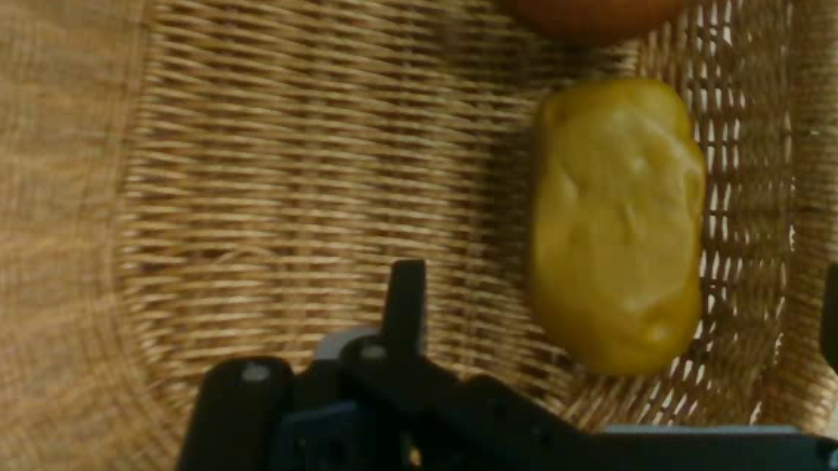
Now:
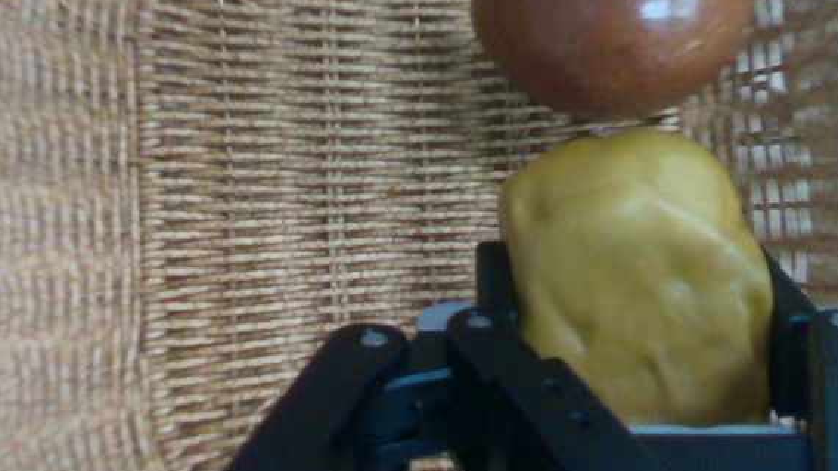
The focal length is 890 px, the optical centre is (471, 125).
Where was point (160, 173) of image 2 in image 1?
[164, 36]
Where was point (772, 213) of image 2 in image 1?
[709, 150]
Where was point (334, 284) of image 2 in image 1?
[308, 159]
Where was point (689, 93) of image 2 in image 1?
[650, 28]
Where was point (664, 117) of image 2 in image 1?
[625, 57]
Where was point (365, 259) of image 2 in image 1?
[339, 142]
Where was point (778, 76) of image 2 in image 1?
[727, 30]
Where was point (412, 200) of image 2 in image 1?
[389, 95]
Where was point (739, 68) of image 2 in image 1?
[695, 22]
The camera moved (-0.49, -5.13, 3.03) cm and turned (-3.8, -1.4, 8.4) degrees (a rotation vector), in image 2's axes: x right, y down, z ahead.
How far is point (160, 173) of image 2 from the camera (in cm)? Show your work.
Match in image 1: (164, 36)
Lens distortion: small
Corrected for the turn = (164, 36) rotated by (3.8, 1.4, -8.4) degrees = (172, 21)
Parallax in y = 21 - 173 = -152 px
Pixels from centre = 21 - 125 = -104 px
Depth = (focal length × move down - pixels from centre × move ahead) / parallax = (890 × (-5.13) - (-104) × 3.03) / (-152) = (-4565.7 - (-315.12)) / (-152) = -4250.58 / (-152) = 28.0 cm
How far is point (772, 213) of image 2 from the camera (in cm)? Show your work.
Match in image 1: (709, 150)
Lens distortion: small
Corrected for the turn = (709, 150) rotated by (3.8, 1.4, -8.4) degrees = (730, 54)
Parallax in y = 54 - 213 = -159 px
Pixels from centre = 54 - 125 = -71 px
Depth = (focal length × move down - pixels from centre × move ahead) / parallax = (890 × (-5.13) - (-71) × 3.03) / (-159) = (-4565.7 - (-215.13)) / (-159) = -4350.57 / (-159) = 27.4 cm
